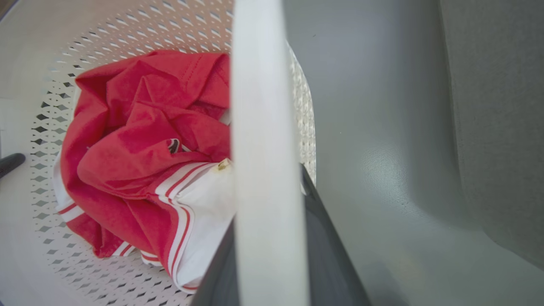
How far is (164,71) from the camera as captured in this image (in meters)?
0.156

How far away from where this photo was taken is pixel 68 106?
0.633 ft

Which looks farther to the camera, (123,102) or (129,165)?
(123,102)

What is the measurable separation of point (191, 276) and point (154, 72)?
15.0 centimetres

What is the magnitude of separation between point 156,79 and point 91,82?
5.9cm

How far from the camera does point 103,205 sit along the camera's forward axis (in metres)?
0.151

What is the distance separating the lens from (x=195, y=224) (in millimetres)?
135

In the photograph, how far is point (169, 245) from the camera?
13.9 centimetres

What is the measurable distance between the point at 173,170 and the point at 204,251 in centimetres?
5.9

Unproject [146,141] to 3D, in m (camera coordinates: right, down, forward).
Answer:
(-0.085, -0.008, 0.140)

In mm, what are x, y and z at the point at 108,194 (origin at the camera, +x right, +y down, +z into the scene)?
(-122, 31, 152)

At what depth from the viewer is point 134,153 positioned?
0.133 m

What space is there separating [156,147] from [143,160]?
1.1 centimetres

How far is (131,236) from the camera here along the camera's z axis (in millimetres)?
152

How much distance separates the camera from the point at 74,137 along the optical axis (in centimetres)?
15.5

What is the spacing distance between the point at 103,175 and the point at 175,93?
0.074 m

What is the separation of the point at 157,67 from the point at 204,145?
7.1cm

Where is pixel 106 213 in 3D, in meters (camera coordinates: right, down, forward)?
(-0.123, 0.045, 0.151)

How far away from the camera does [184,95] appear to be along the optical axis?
156 mm
